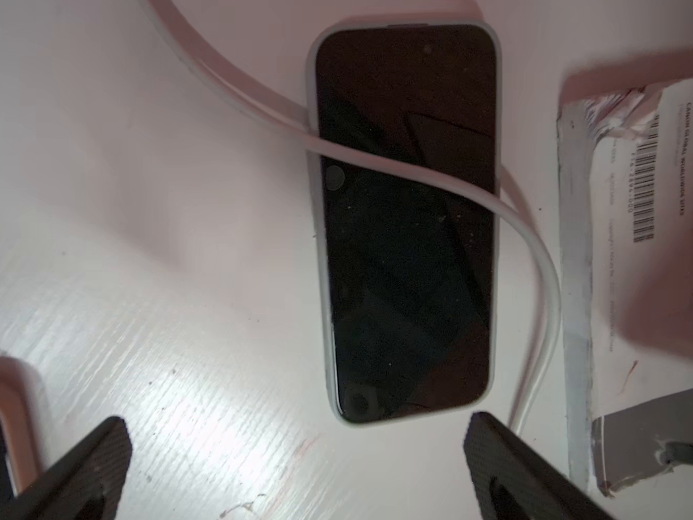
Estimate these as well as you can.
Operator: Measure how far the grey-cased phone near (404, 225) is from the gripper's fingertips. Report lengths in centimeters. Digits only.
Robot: 8.1
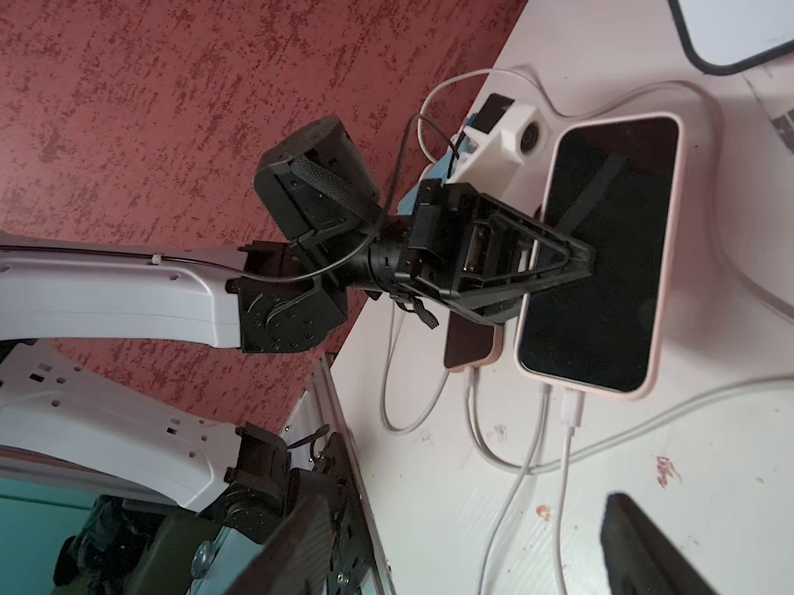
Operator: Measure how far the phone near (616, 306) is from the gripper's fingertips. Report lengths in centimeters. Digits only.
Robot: 15.4
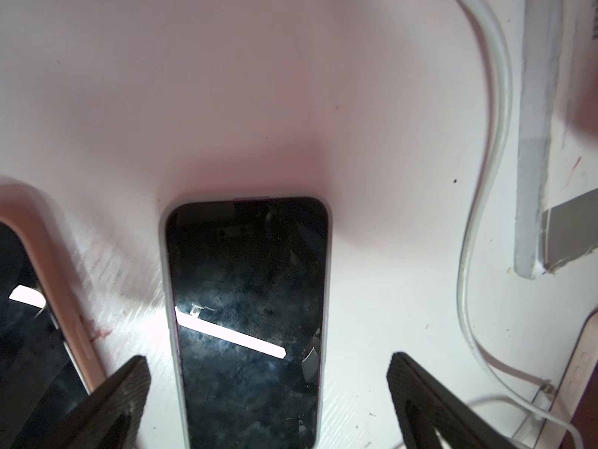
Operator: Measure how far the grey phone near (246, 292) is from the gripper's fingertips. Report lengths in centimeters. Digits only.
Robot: 3.0
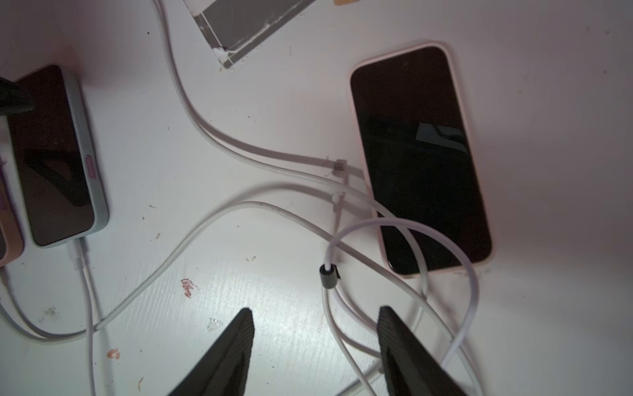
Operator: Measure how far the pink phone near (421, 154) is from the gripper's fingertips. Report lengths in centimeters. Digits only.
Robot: 12.7
